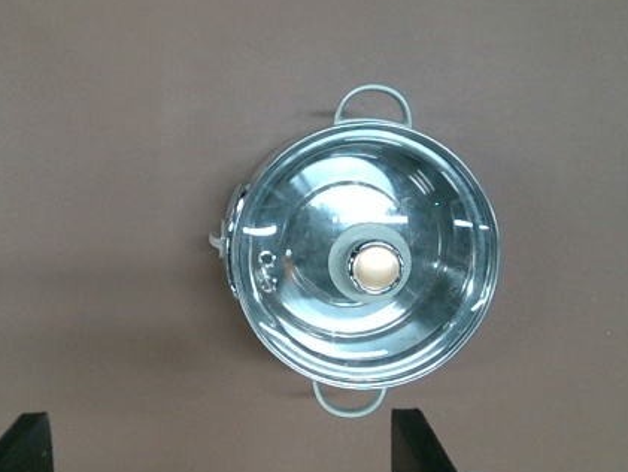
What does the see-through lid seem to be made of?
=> It seems to be made of clear glass or a similar transparent material.
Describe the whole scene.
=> A round, shiny container with a see-through lid sits on a plain brownish surface, viewed from above. It has a pale loop handle at the top and another at the bottom, a round knob on the lid, and a small spout-like part on the left. Two dark gripper fingers show at the bottom edge of the photo.
How far off is the pot at x=363, y=262 from whoever took this picture in inches? Leave out the unit.
=> 18.9
Estimate the distance from the camera to the surface at x=78, y=229. Give it in inches. Leave out the unit.
=> 24.6
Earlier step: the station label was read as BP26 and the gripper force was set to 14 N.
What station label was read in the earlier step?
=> The station label was read as BP26.
